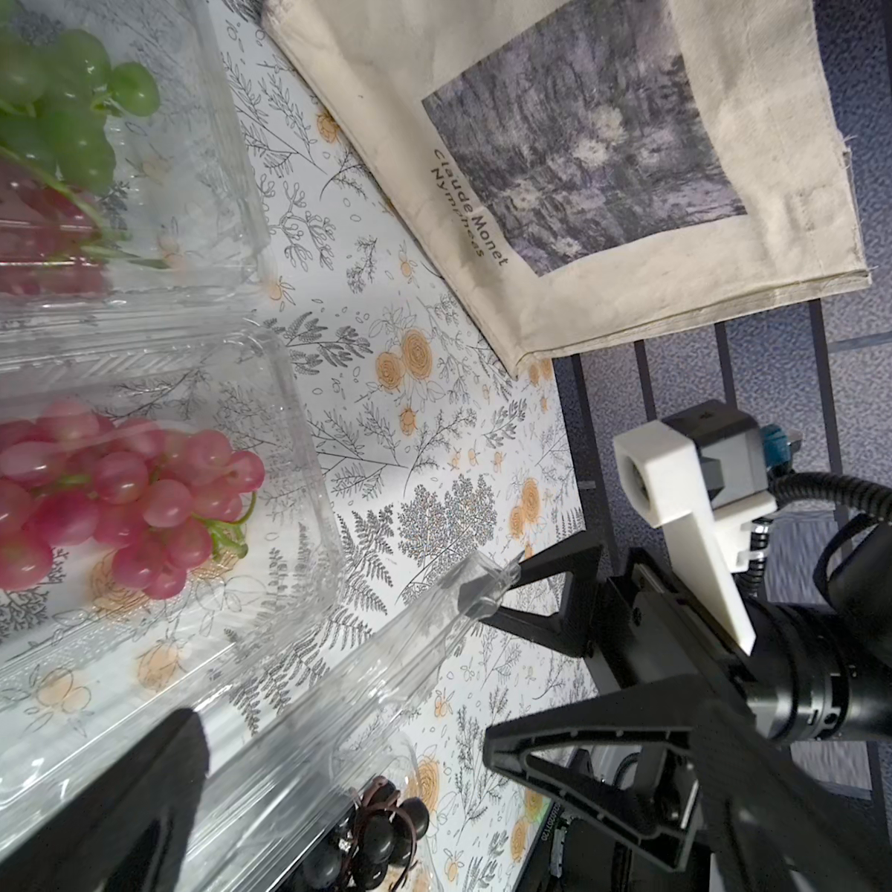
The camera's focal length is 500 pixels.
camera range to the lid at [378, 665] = 0.33 m.
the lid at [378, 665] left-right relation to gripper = Left.
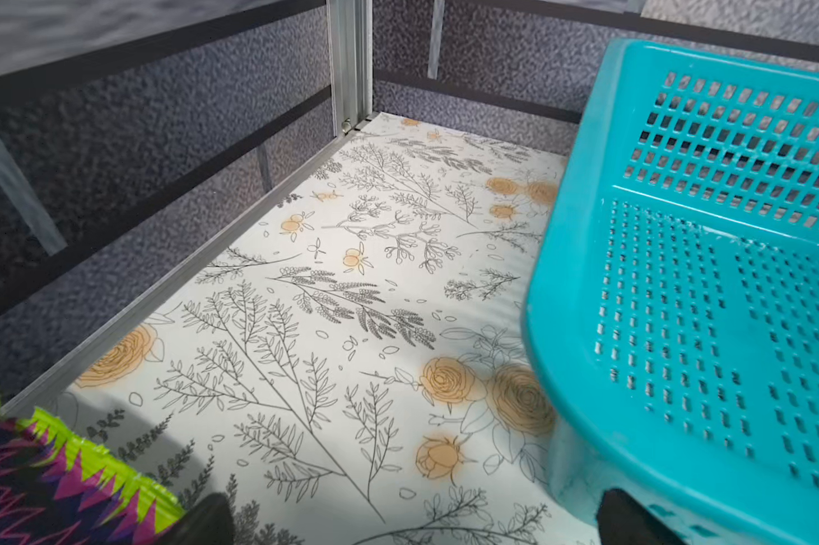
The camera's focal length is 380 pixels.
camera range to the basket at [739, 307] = 0.25 m.
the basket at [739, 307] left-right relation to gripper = Right.
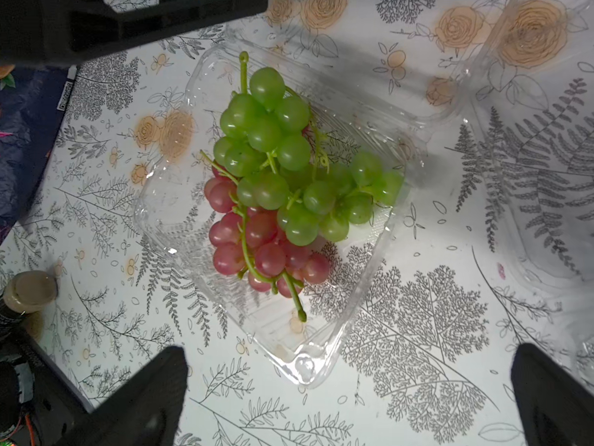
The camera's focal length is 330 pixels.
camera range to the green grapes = 0.18 m.
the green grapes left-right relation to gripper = Left.
